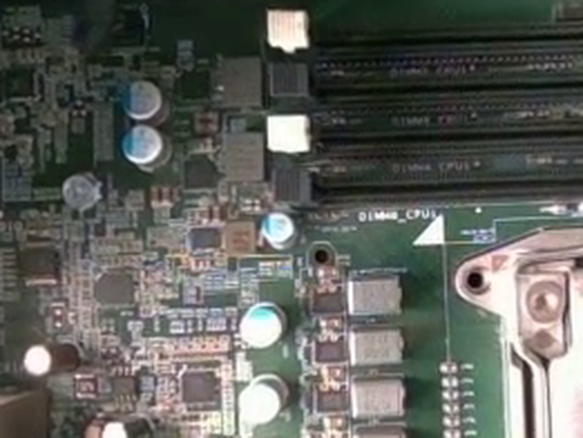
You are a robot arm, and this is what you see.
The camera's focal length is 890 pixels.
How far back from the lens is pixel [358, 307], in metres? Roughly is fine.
That's 0.18 m.
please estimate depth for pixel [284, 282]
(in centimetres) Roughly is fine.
Pixel [284, 282] sits about 19 cm away.
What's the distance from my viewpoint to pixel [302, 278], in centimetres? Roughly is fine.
About 19 cm from the camera.
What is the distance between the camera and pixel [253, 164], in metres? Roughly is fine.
That's 0.18 m.
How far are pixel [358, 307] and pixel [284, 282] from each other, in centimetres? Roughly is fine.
I'd say 2 cm.
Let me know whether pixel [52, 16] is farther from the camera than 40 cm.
no
